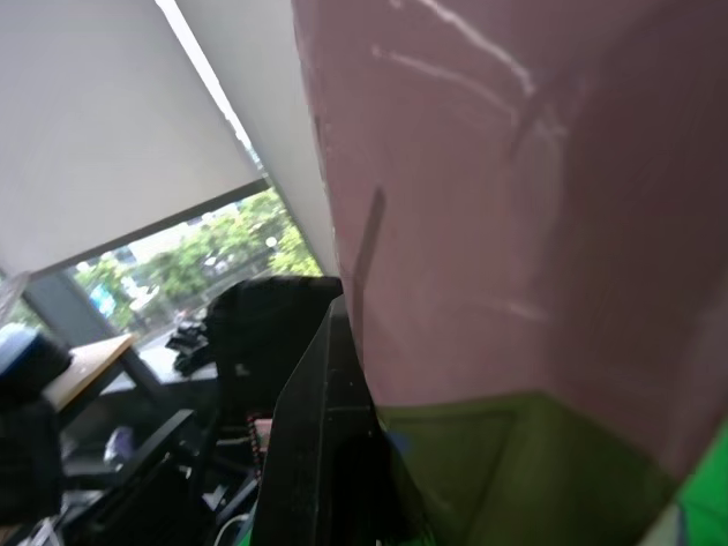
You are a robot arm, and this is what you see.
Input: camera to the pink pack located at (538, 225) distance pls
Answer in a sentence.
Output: The distance between the lens and the pink pack located at (538, 225) is 5.1 centimeters.
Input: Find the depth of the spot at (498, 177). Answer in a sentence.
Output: The image puts the spot at (498, 177) at a depth of 5.1 centimeters.
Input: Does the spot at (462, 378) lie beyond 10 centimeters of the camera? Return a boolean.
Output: False
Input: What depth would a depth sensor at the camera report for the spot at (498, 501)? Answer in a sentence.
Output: By my estimate, the spot at (498, 501) is 6.3 centimeters from the camera.
